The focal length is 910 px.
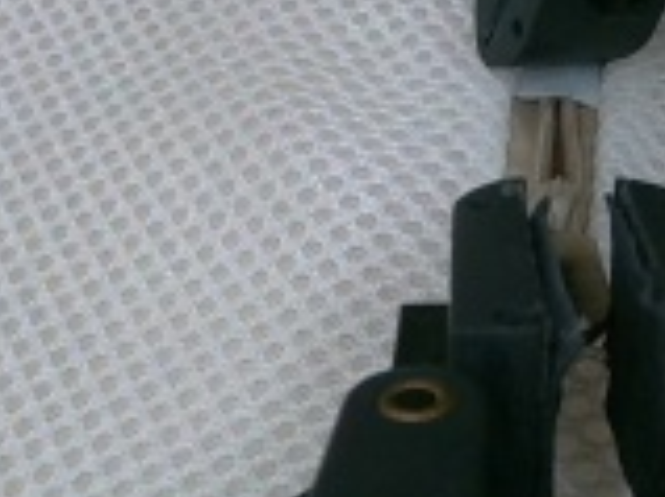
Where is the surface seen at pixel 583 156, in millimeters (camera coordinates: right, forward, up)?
(37, 130, 14)

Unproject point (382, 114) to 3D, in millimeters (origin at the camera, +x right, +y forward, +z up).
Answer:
(8, 141, 21)

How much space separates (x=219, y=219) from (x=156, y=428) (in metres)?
0.031

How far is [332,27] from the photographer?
0.491ft

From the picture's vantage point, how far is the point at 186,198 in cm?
14.3

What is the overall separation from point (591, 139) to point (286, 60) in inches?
2.00

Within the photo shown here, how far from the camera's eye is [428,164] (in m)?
0.135

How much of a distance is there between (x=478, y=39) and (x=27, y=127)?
0.073 metres

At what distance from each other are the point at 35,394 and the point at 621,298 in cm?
8.5

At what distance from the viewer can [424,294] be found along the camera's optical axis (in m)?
0.127

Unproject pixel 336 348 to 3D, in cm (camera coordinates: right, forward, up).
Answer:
(0.1, 12.8, -1.4)

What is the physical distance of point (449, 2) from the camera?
0.148 m

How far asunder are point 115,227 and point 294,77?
3.6 centimetres

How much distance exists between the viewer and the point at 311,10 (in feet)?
0.498

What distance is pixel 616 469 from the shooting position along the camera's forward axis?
9.7 cm

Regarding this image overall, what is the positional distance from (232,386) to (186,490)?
0.047 ft

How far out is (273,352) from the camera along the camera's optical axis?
0.131 m

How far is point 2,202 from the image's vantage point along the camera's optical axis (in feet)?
0.486
